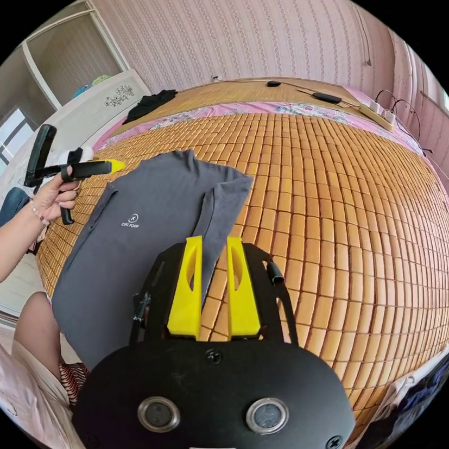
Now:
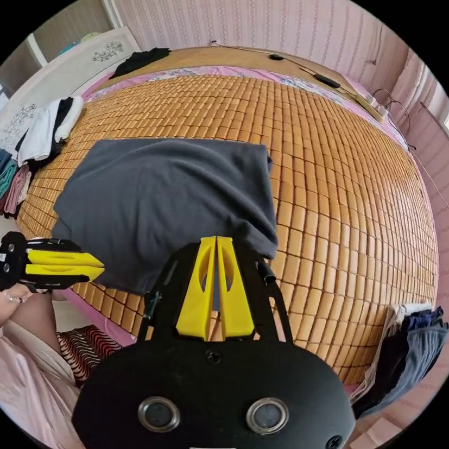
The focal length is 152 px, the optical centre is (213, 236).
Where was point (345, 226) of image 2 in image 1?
[339, 301]
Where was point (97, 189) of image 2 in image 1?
[90, 250]
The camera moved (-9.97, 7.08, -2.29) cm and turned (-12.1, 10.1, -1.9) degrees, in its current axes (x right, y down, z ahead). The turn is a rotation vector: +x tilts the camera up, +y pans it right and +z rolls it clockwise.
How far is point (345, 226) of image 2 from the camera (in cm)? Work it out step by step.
In image 1: (339, 301)
Lens distortion: too large to triangulate
Depth by eye ~ 20.8 cm
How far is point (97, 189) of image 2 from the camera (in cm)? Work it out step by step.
In image 1: (90, 250)
Lens distortion: too large to triangulate
Depth by eye ~ 27.2 cm
